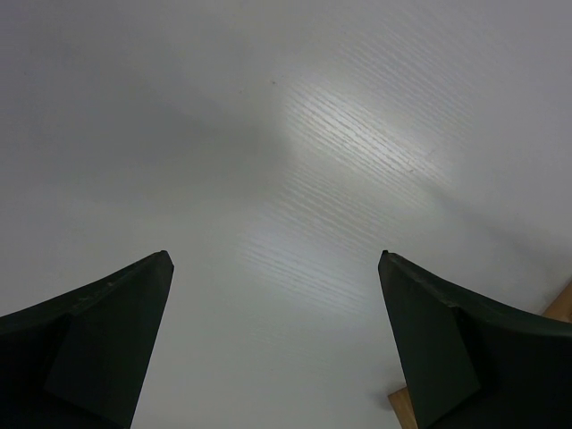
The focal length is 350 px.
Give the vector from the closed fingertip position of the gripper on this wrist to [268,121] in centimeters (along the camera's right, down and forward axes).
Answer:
(-0.7, -7.8, 7.6)

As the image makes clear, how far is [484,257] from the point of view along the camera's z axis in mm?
298

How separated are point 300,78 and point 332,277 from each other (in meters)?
0.15

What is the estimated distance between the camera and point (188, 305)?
273 millimetres

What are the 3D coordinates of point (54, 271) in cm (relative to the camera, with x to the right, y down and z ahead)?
(-16.6, 4.0, 24.5)

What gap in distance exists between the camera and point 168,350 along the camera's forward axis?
289mm

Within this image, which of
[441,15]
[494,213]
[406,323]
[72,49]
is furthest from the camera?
[494,213]

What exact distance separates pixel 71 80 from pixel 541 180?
33.7 centimetres

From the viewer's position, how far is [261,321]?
0.29 meters

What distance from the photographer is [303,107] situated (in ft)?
0.74

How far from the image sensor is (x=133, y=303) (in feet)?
0.37

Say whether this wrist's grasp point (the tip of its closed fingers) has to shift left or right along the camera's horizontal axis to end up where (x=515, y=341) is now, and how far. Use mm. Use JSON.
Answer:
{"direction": "right", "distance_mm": 45}

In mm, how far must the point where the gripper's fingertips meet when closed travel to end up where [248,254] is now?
116

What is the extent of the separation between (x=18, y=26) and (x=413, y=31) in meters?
0.22

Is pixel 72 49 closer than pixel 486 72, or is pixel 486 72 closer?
pixel 72 49

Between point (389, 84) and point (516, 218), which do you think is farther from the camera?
point (516, 218)

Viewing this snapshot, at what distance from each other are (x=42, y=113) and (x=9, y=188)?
0.180 ft

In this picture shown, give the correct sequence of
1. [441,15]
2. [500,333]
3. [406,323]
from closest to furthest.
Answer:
[500,333]
[406,323]
[441,15]

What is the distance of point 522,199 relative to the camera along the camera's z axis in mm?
279

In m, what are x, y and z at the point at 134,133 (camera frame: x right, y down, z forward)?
(-0.096, -0.050, 0.216)

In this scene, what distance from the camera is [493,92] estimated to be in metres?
0.24

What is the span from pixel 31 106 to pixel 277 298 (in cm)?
20.8

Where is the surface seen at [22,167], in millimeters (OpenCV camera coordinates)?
(-165, -29, 214)

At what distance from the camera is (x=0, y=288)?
0.801ft

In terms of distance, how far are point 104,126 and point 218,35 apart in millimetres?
88

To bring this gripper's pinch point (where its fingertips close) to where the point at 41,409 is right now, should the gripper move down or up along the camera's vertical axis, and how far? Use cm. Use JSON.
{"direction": "down", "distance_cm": 2.3}

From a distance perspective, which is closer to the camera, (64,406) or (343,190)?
(64,406)
